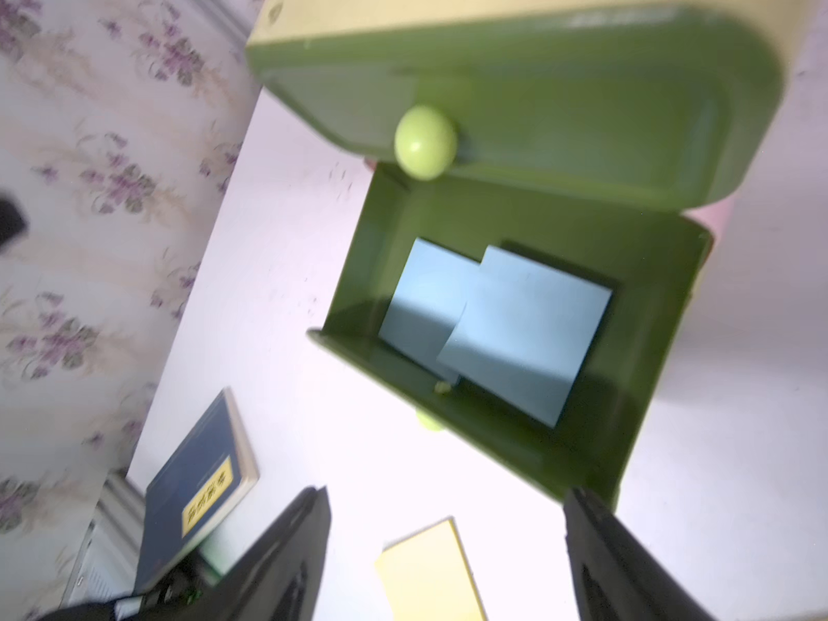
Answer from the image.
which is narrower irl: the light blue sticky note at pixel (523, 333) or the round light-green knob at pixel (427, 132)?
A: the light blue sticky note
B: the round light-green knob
B
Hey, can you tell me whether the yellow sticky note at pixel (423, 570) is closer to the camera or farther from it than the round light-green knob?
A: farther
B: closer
A
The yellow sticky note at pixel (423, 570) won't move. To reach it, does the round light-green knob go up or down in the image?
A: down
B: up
A
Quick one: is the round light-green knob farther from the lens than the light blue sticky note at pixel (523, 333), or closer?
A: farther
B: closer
B
